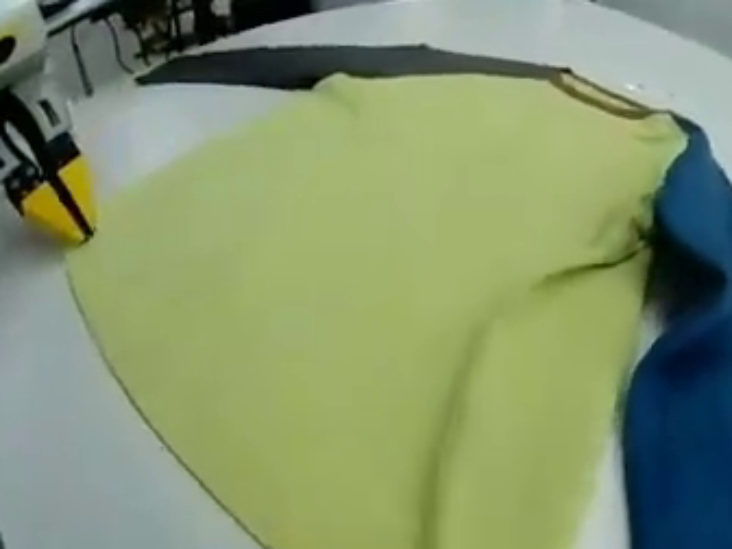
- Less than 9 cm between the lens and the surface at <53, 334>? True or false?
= false
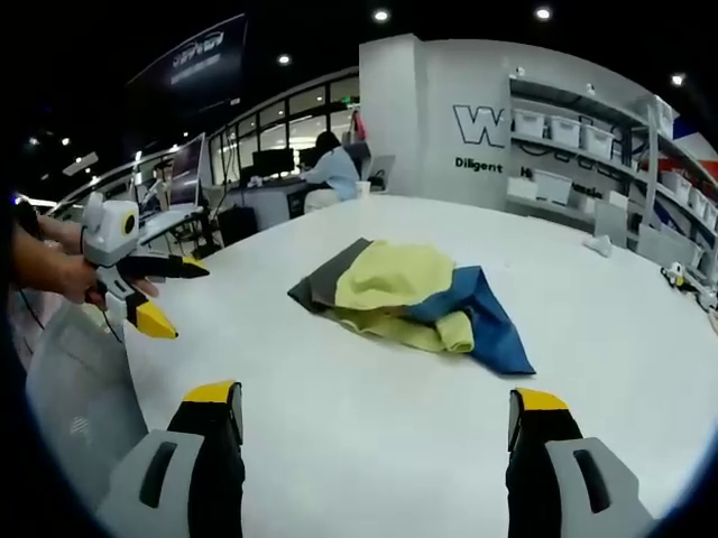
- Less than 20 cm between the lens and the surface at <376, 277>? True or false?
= false
